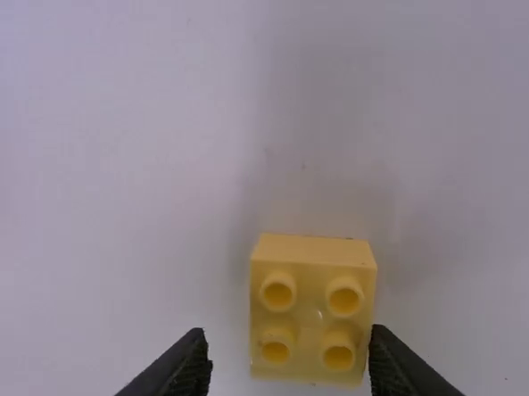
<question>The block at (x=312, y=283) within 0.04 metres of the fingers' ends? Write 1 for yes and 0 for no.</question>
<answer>1</answer>
